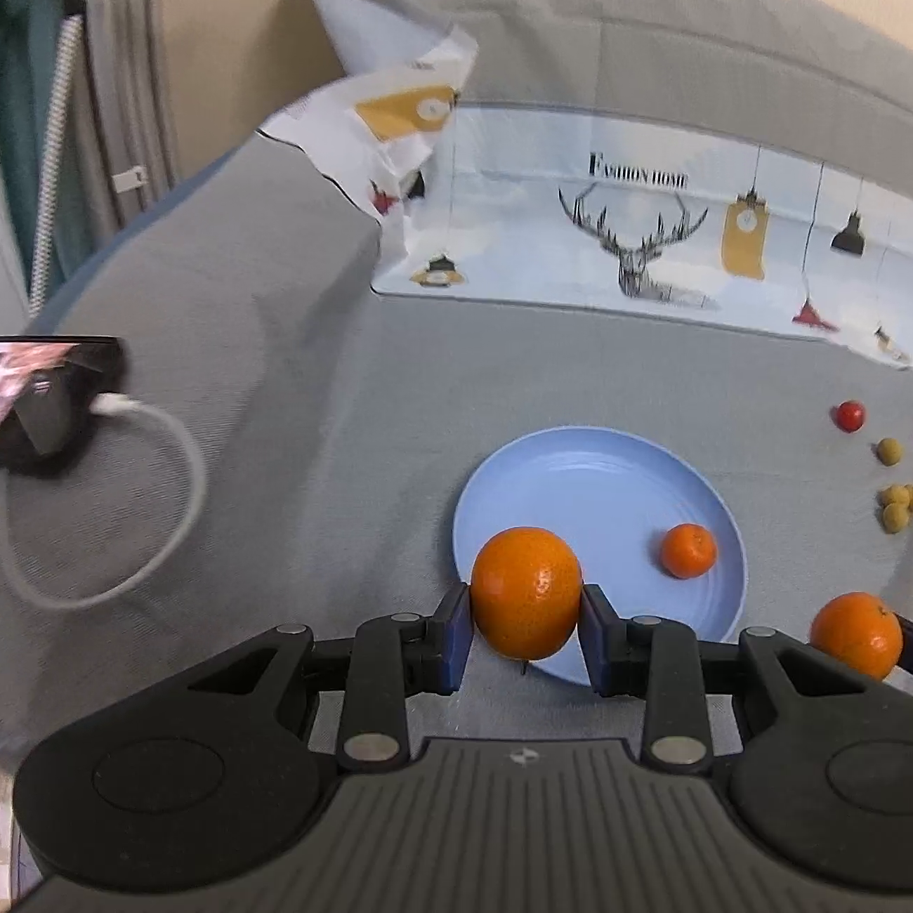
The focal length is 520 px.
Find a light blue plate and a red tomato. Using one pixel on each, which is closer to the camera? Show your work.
Light blue plate: pixel (607, 489), depth ≈ 37.3 cm
Red tomato: pixel (850, 414), depth ≈ 45.9 cm
Comparison: 37.3 < 45.9
Answer: light blue plate
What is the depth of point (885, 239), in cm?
56.8
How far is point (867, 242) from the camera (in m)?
0.575
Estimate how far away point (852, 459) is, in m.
0.442
